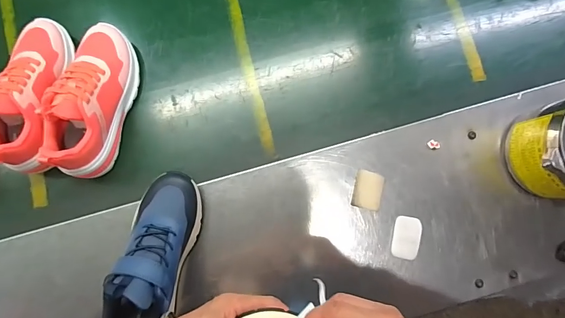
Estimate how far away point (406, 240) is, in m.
0.499
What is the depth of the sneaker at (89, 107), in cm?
49.1
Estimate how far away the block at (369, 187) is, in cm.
50.9
